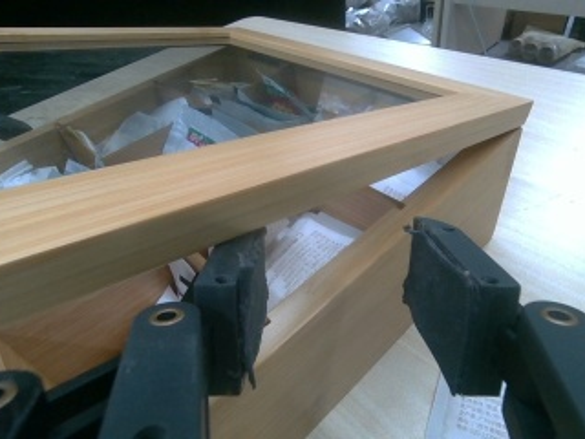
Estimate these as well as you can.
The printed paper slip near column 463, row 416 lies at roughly 6.5 in from the camera.
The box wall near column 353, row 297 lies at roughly 5.4 in from the camera.
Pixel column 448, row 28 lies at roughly 58.6 in from the camera.
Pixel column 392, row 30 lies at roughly 79.5 in from the camera.
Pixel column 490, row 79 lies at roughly 14.7 in from the camera.
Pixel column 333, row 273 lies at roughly 5.3 in from the camera.
